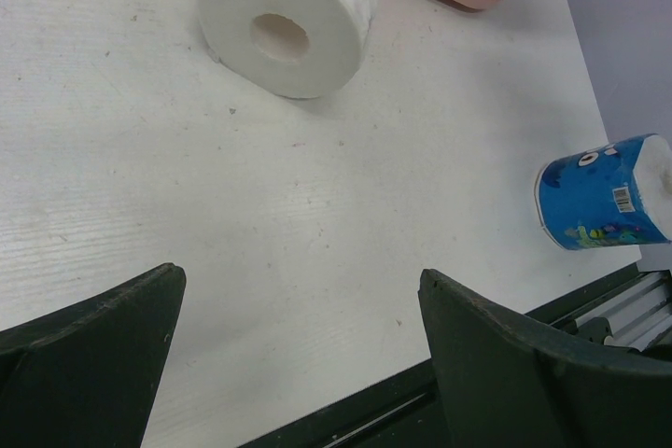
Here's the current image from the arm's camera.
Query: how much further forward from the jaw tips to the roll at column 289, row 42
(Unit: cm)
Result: ~18.0 centimetres
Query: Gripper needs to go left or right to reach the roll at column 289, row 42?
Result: left
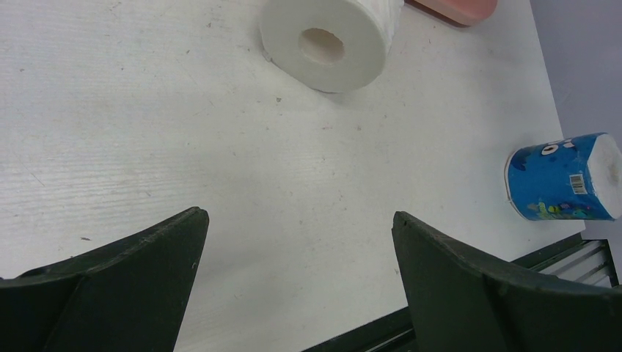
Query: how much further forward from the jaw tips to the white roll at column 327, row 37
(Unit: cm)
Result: ~17.1 centimetres
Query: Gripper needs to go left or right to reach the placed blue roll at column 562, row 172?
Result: right
